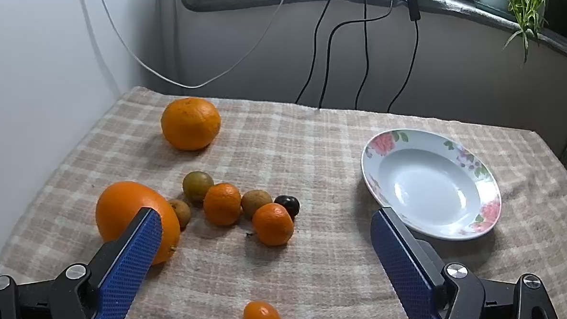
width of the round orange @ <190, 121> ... 72 millimeters.
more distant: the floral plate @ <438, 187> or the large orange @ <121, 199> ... The floral plate.
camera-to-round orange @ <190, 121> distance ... 329 millimeters.
